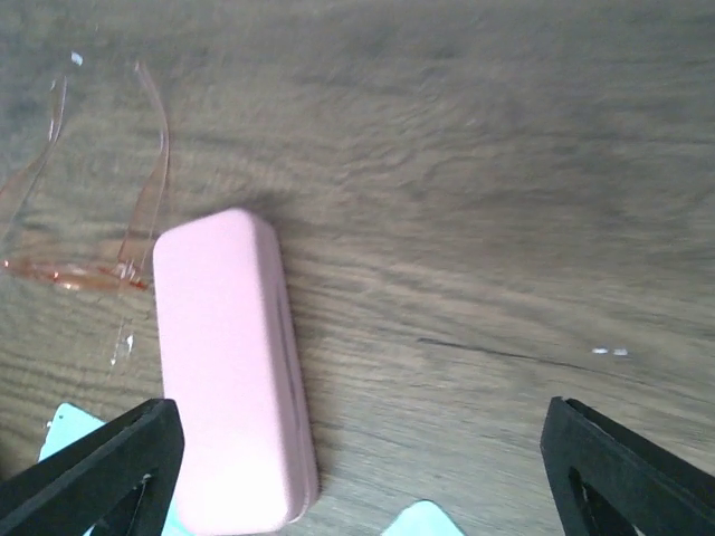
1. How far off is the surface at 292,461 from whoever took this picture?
211 millimeters
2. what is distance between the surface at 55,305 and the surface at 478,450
299 millimeters
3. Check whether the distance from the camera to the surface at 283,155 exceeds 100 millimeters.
Yes
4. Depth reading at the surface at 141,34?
322 millimeters
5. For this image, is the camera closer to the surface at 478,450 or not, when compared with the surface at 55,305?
Yes
